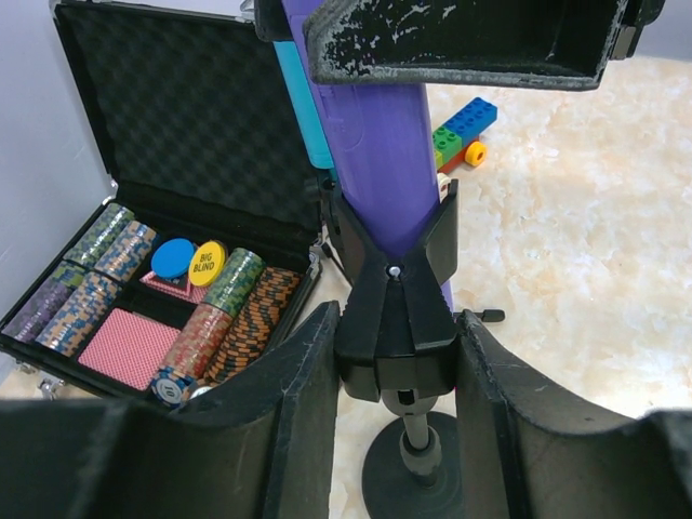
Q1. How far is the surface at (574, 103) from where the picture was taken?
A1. Close to 22.6 inches.

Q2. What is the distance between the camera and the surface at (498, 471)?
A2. It's 3.0 inches away.

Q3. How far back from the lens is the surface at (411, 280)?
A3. The depth is 5.5 inches.

